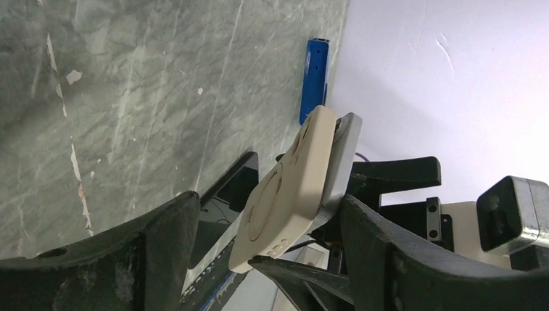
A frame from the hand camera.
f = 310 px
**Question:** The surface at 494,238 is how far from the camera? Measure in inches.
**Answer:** Roughly 7.5 inches.

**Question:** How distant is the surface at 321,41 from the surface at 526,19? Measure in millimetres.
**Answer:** Roughly 402 millimetres.

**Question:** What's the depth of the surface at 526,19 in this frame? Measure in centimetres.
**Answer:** Roughly 55.6 centimetres.

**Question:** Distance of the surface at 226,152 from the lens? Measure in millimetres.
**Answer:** Roughly 344 millimetres.

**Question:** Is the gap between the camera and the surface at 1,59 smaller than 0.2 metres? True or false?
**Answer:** True.

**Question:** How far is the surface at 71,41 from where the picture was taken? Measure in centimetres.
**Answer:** Roughly 16.1 centimetres.

